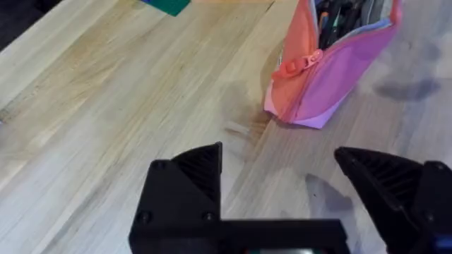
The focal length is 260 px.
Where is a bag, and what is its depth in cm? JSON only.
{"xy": [316, 76], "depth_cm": 26.0}
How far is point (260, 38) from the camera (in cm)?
38.2
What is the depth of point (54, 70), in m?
0.373
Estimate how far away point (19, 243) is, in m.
0.271
